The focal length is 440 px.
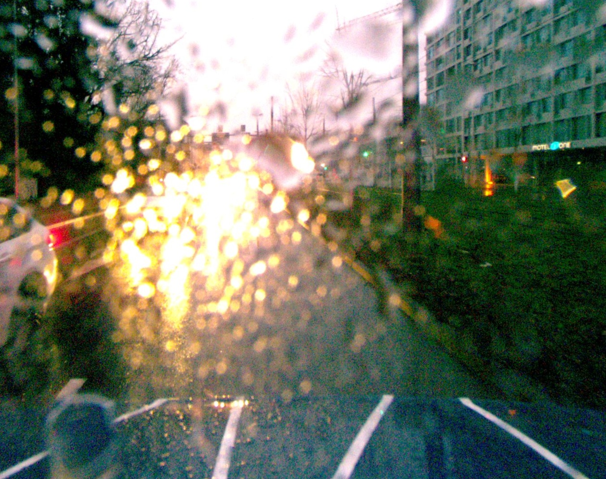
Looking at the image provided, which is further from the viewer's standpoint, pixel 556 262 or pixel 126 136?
pixel 126 136

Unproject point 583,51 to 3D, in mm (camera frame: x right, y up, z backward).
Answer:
(28490, 19656, -47698)

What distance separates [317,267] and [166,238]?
6.55 meters

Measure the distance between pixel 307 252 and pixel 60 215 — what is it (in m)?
11.8

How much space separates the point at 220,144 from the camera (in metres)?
56.5

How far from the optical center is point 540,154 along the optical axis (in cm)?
5887

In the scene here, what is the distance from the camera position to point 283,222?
49.7ft

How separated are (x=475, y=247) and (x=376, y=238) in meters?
2.05

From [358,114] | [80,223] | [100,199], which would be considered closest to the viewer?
[358,114]

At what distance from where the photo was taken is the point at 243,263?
839 centimetres

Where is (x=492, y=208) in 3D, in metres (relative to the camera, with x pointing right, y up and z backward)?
(7.51, 1.39, -19.17)

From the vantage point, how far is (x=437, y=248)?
31.3ft

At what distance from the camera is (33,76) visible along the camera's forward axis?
16.1 m

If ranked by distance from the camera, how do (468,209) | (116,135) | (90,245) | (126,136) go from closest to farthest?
(468,209)
(90,245)
(116,135)
(126,136)

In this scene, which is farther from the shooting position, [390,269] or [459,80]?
[459,80]

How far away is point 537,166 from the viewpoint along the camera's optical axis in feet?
194

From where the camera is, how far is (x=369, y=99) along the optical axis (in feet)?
45.2

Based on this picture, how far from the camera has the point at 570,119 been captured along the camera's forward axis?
5062cm

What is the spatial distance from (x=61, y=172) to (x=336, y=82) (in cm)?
1292

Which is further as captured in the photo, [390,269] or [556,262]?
[556,262]

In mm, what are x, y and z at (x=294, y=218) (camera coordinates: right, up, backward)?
(-391, 753, -15260)

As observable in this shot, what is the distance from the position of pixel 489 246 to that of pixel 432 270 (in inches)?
129

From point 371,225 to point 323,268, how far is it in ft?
18.3
